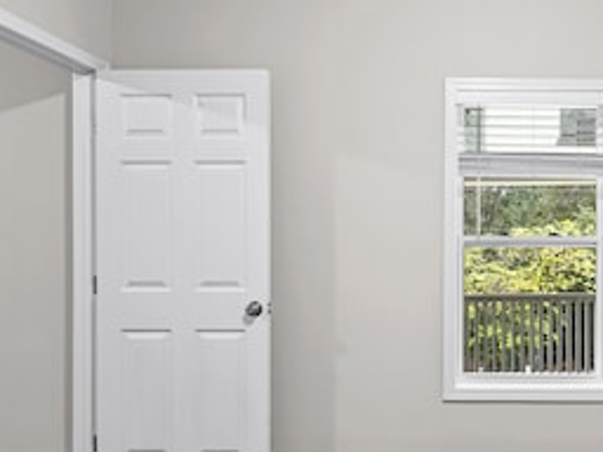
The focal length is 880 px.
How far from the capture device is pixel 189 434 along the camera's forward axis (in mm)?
4513

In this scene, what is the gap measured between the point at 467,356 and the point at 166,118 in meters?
1.97

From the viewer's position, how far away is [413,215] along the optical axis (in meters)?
4.55

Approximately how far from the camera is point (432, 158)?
14.9ft

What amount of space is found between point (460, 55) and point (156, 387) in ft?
7.50

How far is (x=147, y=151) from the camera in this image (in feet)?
15.1

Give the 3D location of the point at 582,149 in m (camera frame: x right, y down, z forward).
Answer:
(1.49, -0.41, 4.50)

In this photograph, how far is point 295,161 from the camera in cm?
467

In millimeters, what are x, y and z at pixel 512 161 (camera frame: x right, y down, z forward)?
(1118, -346, 4555)

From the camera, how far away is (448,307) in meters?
4.48

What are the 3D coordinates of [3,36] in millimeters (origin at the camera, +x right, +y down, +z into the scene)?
(-1184, -771, 3901)

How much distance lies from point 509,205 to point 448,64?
811mm

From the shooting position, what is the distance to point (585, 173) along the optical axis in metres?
4.47

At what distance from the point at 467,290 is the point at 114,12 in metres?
2.36

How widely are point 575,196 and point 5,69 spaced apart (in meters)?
3.04

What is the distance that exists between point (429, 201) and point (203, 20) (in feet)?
4.99

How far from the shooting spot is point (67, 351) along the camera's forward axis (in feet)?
15.8

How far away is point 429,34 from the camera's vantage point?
4566mm
